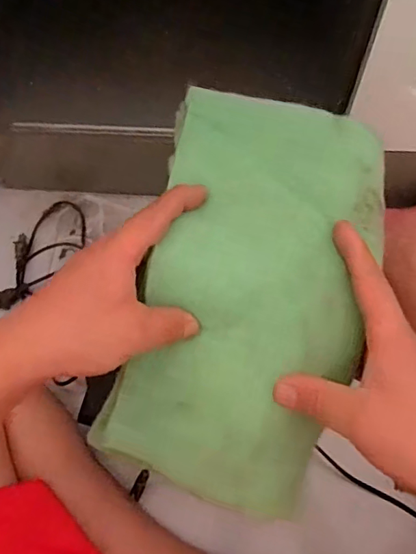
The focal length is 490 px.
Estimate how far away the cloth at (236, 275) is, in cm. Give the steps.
Edges: (307, 105), (197, 497)
Real size ≈ 29.2 cm
Size in pixels = √((307 - 197)² + (497 - 105)²) = 407 px
Distance = focal length · real size / size in pixels = 490 · 29.2 / 407 = 35.2 cm
